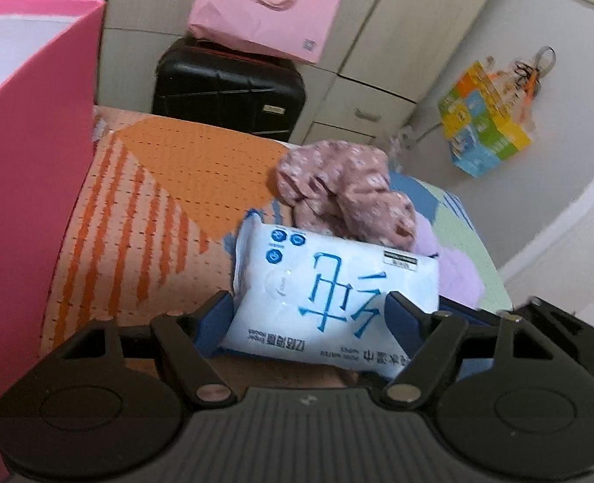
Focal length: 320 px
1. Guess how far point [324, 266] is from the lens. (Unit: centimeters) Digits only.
15.5
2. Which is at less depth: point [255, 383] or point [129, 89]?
point [255, 383]
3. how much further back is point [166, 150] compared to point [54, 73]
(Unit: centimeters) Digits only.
13.3
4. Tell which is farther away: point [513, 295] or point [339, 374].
point [513, 295]
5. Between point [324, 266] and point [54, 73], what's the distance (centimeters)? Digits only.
14.8
